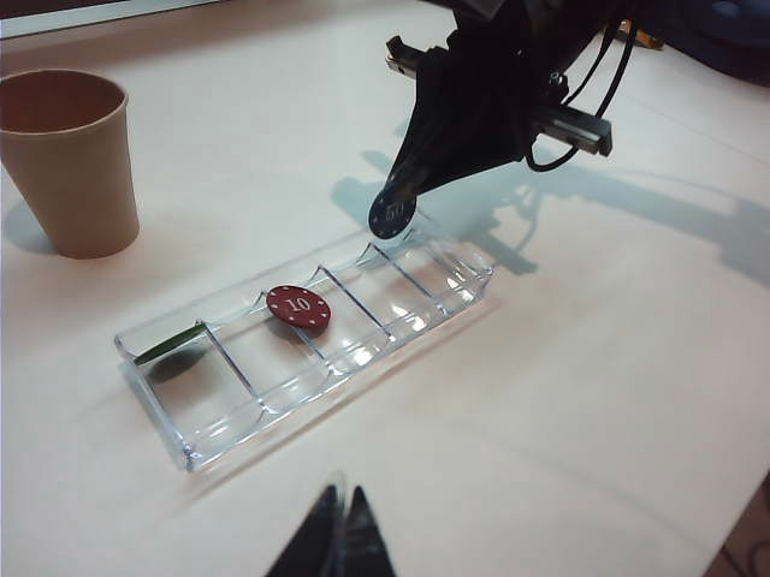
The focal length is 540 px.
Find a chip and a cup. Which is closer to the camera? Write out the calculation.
Chip: pixel (392, 214), depth ~ 34.9 cm
Cup: pixel (65, 156), depth ~ 28.5 cm
Depths: 28.5 < 34.9
Answer: cup
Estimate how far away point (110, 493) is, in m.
0.24
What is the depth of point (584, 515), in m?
0.26
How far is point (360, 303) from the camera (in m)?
0.34
